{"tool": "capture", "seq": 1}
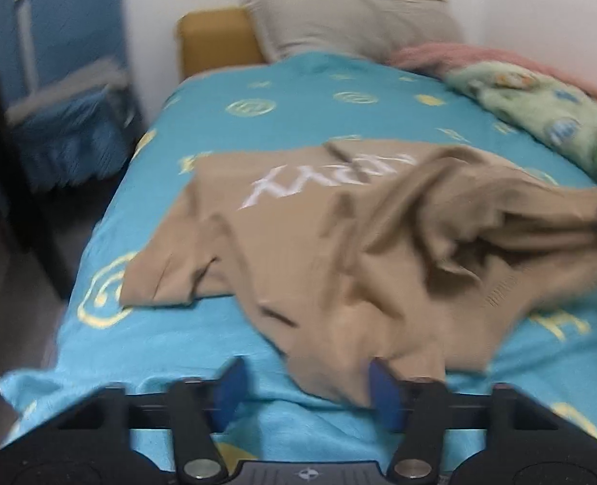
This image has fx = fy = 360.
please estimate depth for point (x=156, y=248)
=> Roughly 26.0 centimeters from the viewpoint.
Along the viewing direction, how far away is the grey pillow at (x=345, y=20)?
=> 88.5 centimeters.
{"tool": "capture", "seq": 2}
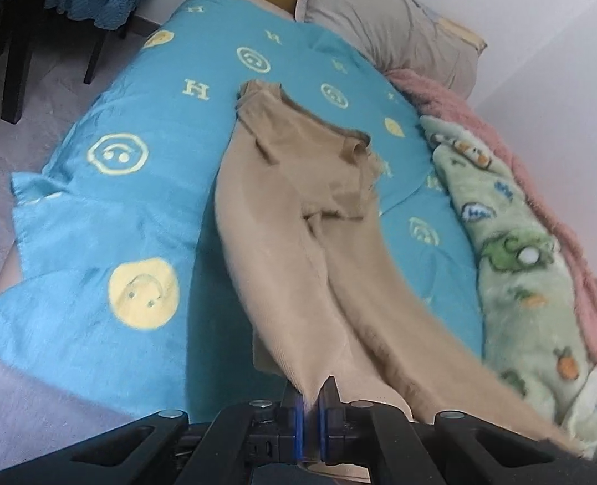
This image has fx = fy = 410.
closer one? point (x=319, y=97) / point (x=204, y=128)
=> The nearer one is point (x=204, y=128).
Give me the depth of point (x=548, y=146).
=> 116.3 centimeters from the camera.
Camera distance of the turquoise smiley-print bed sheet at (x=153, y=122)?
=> The turquoise smiley-print bed sheet at (x=153, y=122) sits about 51.4 centimeters away.
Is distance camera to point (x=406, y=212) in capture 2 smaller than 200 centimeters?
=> yes
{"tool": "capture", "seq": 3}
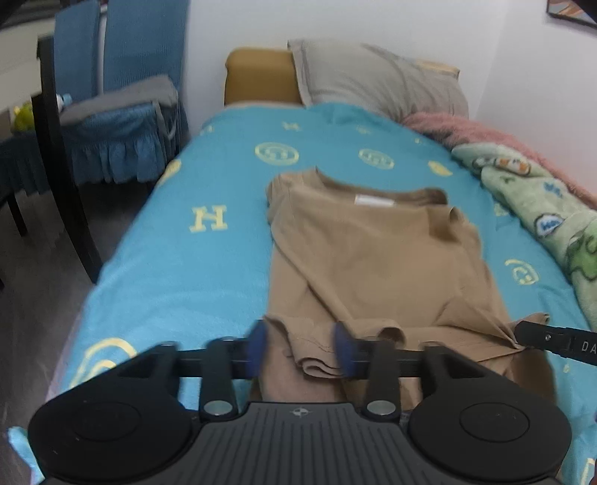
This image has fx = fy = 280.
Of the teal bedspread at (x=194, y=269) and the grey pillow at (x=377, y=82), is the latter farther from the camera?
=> yes
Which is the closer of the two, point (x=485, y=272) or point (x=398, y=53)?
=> I'd say point (x=485, y=272).
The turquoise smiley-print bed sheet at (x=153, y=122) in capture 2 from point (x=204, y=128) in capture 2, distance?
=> Just about 7.5 centimeters.
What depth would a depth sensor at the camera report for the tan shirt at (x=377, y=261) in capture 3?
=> It's about 23.8 centimeters away.
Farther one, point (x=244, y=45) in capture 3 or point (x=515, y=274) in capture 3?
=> Point (x=244, y=45) in capture 3 is the more distant one.
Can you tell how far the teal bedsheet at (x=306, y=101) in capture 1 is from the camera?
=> Somewhere near 61.0 centimeters.
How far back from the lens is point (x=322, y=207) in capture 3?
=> Close to 25.4 centimeters.
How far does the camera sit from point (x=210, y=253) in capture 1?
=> 25.6 centimeters, roughly.
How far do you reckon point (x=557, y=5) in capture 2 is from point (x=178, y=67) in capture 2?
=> Estimated: 141.8 centimeters.
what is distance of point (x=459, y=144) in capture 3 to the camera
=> It's roughly 64.3 centimeters from the lens.
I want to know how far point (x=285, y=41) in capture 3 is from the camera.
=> The depth is 79.7 centimeters.
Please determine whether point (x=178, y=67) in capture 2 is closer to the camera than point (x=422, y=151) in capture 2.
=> yes
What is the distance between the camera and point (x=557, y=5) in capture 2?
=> 114.3 centimeters from the camera.
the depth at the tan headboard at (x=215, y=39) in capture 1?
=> It's 92.1 centimeters away.
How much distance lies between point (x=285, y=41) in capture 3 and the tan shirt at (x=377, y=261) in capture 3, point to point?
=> Straight line: 99.3 centimeters.
